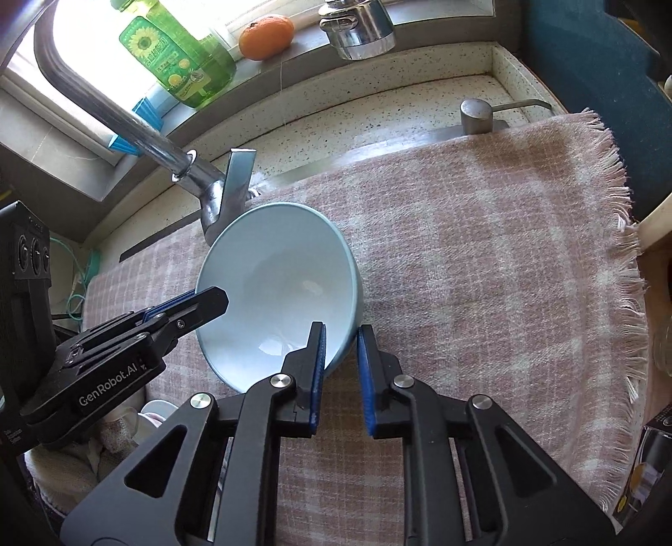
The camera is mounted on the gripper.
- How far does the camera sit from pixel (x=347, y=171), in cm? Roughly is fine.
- Along the camera's viewing axis, pixel (x=347, y=171) is 21 centimeters out.
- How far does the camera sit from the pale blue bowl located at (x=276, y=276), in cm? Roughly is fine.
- Along the camera's viewing axis, the pale blue bowl located at (x=276, y=276) is 17 centimeters out.
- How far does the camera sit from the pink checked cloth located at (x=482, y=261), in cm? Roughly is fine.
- Along the camera's viewing axis, the pink checked cloth located at (x=482, y=261) is 15 centimeters out.
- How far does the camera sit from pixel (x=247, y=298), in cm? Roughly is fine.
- Along the camera's viewing axis, pixel (x=247, y=298) is 17 centimeters out.
